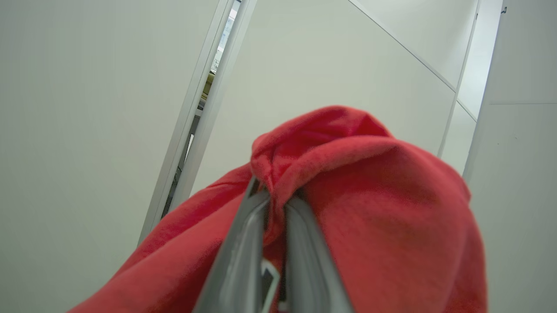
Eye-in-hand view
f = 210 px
1. Check which of point (364, 16) and point (222, 86) is farther from the camera.
point (364, 16)
2. More than 100 cm between the camera and point (162, 27)? Answer yes or no.
no
3. Please report the distance between the lens and point (219, 66). Give it in centimetres.
52.2
